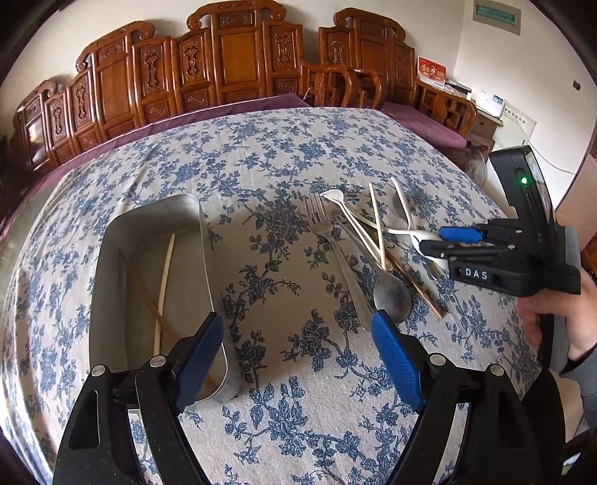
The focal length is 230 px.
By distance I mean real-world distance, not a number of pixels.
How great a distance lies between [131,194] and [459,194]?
1.987 ft

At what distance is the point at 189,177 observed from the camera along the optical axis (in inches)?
13.31

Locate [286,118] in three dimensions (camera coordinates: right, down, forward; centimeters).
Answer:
(-2.9, -34.3, 51.0)

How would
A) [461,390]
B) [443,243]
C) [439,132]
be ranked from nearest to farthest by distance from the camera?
[461,390], [443,243], [439,132]

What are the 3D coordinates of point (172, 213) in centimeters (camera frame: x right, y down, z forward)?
(-14.6, -4.7, 23.6)

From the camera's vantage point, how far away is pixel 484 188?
4.311 ft

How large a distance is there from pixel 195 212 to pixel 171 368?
20.8cm

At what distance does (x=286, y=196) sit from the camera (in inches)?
12.24

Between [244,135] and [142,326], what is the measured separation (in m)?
0.421

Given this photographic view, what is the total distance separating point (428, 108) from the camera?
3.594 ft

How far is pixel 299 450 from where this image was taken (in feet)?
0.431

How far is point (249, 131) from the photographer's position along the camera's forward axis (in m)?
0.453

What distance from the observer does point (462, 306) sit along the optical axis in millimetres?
213

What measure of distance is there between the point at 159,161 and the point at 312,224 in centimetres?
35.3

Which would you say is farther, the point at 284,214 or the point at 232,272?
the point at 284,214

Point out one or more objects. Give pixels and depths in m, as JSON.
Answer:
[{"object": "metal tray", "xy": [149, 261], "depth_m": 0.231}, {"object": "flowered tablecloth", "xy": [261, 157], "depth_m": 0.378}]

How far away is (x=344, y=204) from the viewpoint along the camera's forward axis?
29.8 cm

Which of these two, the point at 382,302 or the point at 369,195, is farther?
the point at 369,195
